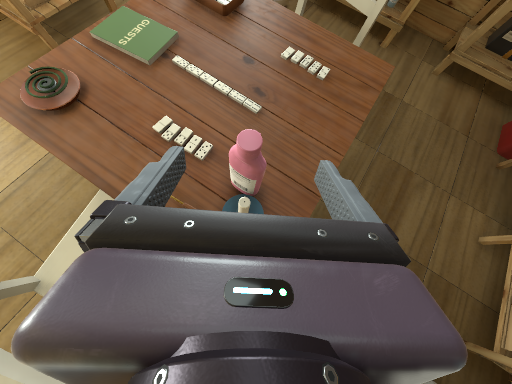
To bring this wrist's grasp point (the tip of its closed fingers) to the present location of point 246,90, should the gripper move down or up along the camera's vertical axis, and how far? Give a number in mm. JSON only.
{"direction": "up", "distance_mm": 285}

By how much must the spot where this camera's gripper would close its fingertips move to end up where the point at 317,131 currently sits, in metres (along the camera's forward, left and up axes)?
(0.399, -0.182, 0.153)

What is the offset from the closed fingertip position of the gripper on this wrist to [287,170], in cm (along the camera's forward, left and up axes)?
(35.1, -8.7, 3.4)

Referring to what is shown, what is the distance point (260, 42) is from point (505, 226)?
2.03 m

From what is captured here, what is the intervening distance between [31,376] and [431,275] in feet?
5.77

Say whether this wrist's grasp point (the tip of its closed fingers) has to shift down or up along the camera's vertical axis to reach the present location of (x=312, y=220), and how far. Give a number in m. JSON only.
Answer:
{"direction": "down", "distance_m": 0.035}

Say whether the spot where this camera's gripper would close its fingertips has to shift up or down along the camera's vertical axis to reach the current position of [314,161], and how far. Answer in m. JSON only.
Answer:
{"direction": "up", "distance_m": 0.061}

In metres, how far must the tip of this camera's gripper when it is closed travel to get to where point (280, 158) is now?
0.37

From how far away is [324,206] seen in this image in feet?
4.20

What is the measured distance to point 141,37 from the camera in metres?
0.59

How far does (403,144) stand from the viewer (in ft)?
4.91

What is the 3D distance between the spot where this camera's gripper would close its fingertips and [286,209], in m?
0.33

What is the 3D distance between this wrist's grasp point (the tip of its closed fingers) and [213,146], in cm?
38.3

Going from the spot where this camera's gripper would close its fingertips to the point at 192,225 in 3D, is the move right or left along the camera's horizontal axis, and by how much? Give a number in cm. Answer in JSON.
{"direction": "left", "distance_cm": 2.0}

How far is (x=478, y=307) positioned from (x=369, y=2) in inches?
70.59

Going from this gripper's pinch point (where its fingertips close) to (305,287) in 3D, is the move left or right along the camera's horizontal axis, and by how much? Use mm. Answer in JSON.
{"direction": "right", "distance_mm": 17}

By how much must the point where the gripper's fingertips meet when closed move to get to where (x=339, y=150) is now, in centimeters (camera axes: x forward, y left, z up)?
(38.5, -24.1, 9.5)

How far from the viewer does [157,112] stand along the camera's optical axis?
532 mm

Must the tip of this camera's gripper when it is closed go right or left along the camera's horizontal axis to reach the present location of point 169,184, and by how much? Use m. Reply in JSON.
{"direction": "left", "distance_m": 0.055}

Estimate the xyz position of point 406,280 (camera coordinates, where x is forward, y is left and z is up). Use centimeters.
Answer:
(6.1, -4.7, -2.8)
